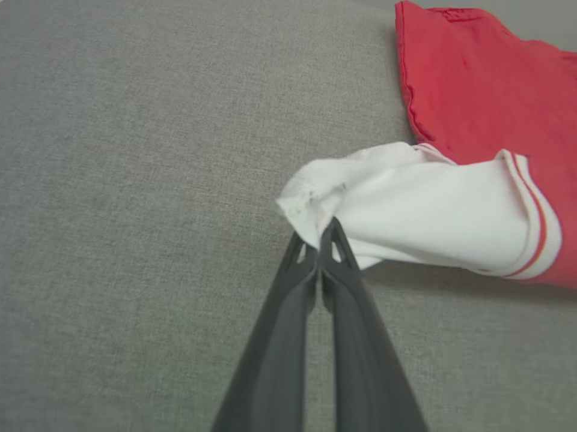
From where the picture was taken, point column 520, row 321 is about 17 centimetres away.
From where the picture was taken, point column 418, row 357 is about 15 centimetres away.
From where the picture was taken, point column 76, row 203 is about 17 centimetres away.
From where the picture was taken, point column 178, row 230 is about 17 centimetres away.
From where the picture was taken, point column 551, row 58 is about 32 centimetres away.
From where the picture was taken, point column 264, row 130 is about 20 centimetres away.
